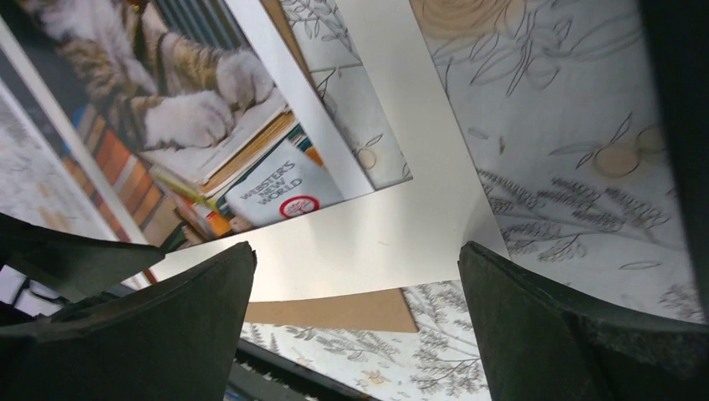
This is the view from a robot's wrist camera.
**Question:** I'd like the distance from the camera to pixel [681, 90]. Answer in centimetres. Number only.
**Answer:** 9.7

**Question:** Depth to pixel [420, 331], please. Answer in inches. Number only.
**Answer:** 7.5

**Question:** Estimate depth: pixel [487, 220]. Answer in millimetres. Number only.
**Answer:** 143

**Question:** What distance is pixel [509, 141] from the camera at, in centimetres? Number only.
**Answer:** 12.6

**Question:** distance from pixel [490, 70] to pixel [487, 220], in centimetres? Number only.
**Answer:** 5.6

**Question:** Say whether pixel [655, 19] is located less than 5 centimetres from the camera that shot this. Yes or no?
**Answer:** no

